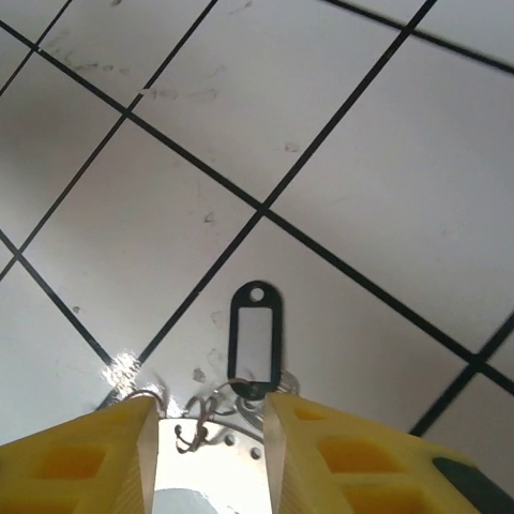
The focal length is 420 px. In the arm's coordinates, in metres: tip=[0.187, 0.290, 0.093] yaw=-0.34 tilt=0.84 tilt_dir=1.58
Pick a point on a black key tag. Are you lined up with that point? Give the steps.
Black key tag: pixel (255, 352)
Spot straight below the gripper: (285, 407)
Gap right in the image: about -0.011 m
Gap up in the image: about 0.022 m
Image right, in the arm's axes = (cos(yaw), sin(yaw)) = (cos(-0.34), sin(-0.34)) = (0.943, -0.333)
Image up, in the arm's axes = (-sin(yaw), cos(yaw)) = (0.333, 0.943)
Move = gap right * image right + gap up * image up = -0.011 * (0.943, -0.333) + 0.022 * (0.333, 0.943) = (-0.003, 0.024) m
Goal = tip + move = (0.187, 0.290) + (-0.003, 0.024) = (0.184, 0.314) m
Distance to move = sqrt((-0.003)^2 + 0.024^2) = 0.024 m
Lined up (within 0.02 m)? 0.024 >= 0.02, so no
